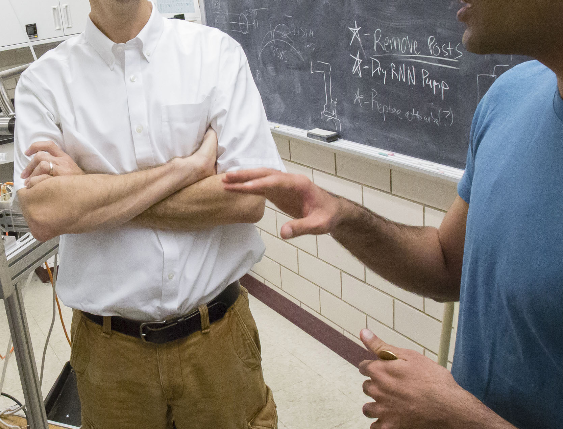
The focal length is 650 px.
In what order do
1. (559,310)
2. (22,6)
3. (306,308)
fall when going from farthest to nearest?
(22,6) > (306,308) > (559,310)

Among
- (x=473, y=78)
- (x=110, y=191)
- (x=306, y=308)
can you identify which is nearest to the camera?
(x=110, y=191)

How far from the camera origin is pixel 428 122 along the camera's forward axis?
214cm

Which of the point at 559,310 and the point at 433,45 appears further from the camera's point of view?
the point at 433,45

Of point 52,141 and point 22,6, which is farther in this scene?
point 22,6

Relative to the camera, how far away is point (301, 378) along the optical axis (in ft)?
9.05

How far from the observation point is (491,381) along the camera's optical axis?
0.93 m

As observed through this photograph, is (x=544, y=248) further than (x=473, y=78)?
No

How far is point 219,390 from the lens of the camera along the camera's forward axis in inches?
56.7

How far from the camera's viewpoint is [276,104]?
2.90 metres

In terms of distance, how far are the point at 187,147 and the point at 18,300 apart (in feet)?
2.26

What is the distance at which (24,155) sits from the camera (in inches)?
52.8

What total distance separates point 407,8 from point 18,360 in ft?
5.22

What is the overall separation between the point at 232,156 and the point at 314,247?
5.33ft

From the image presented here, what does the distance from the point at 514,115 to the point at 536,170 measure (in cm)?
14

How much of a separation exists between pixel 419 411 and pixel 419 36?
1.53m

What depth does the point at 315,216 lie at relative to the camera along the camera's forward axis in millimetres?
1073

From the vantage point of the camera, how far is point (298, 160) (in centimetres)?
292

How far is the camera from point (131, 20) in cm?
139

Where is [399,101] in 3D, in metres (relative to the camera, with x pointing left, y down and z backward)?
(-0.40, -0.39, -2.23)

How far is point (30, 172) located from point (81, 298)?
294mm

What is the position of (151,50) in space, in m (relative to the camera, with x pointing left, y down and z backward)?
(0.29, -0.36, -1.41)

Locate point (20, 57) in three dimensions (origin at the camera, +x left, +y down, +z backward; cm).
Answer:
(189, -114, -454)
